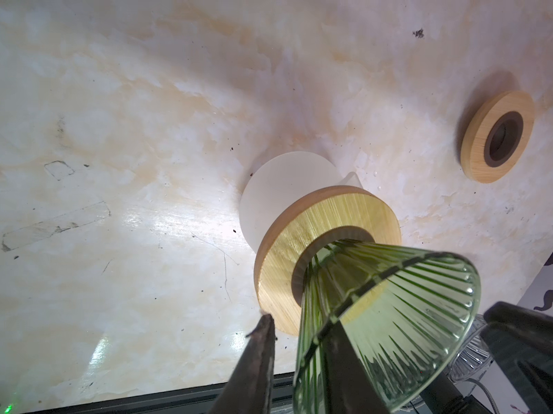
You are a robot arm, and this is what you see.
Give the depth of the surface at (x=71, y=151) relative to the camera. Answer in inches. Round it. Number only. 7
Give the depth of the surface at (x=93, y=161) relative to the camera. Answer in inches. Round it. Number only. 7
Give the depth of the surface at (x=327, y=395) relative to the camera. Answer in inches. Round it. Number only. 3
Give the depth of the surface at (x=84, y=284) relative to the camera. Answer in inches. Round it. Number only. 8
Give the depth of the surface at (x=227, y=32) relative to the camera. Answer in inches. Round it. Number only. 6
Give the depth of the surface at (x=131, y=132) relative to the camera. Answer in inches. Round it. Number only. 7
